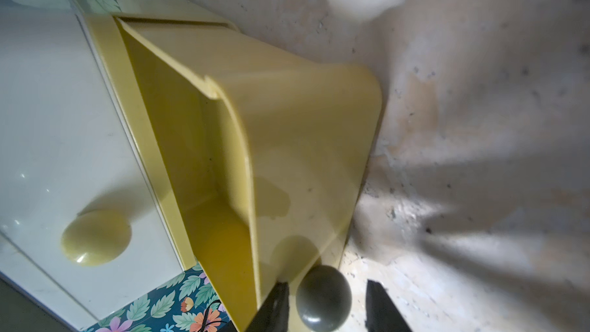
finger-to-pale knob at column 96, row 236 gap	5 inches
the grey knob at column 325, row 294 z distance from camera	4 inches
